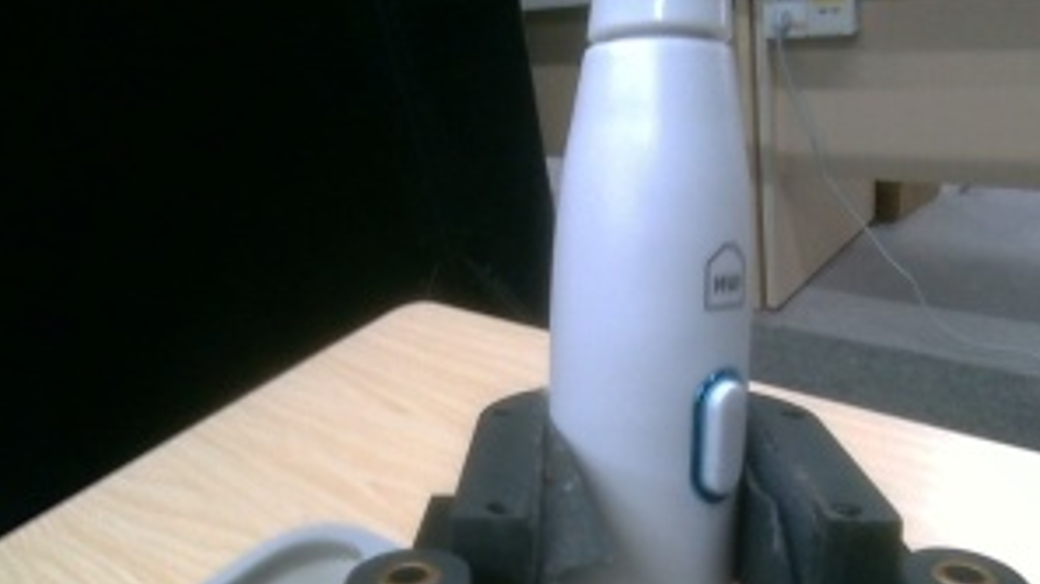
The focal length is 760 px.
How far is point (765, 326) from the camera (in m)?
1.625
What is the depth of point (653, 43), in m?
0.084
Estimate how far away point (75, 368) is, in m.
0.798
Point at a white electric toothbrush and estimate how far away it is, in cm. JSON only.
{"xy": [649, 312], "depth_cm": 8.5}
